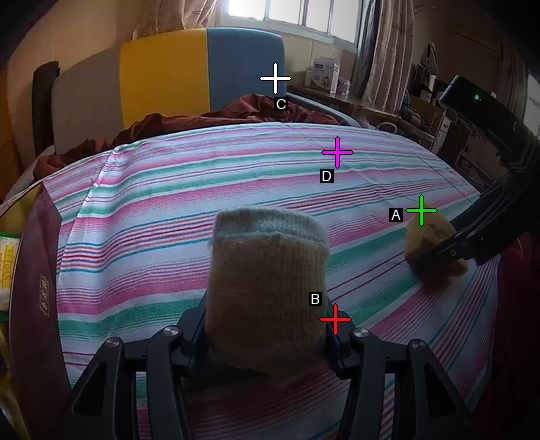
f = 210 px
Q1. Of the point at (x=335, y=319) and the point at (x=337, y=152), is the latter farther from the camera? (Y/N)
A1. Y.

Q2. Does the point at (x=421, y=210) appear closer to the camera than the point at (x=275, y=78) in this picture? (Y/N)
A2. Y.

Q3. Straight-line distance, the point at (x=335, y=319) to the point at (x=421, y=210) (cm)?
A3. 16 cm.

